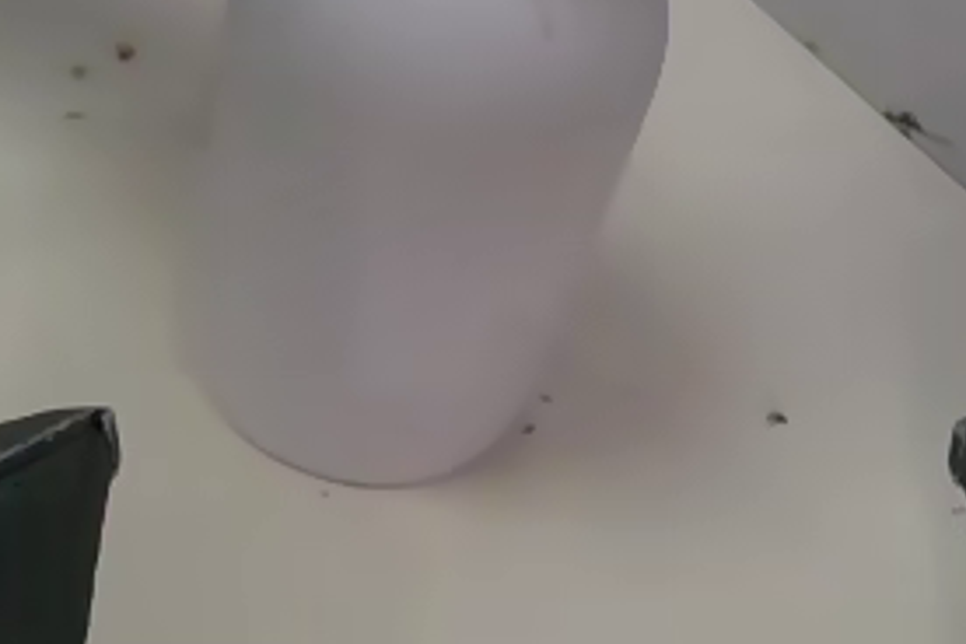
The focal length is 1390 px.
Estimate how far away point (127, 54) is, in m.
0.371
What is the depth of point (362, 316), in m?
0.251
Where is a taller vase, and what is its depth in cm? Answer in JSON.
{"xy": [442, 47], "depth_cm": 21.8}
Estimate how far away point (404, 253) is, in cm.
24.0
